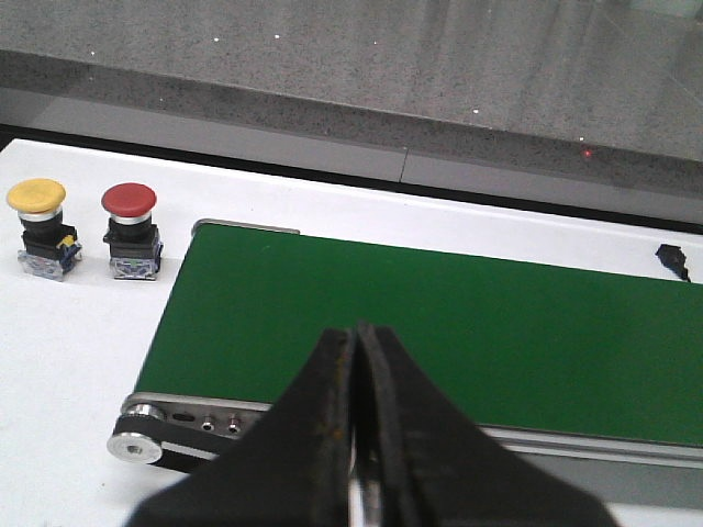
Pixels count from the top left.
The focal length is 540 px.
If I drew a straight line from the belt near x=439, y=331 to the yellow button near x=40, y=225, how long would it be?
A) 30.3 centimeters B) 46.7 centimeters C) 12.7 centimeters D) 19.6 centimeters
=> A) 30.3 centimeters
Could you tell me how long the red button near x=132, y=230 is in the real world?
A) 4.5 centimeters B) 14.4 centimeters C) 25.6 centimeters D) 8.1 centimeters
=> D) 8.1 centimeters
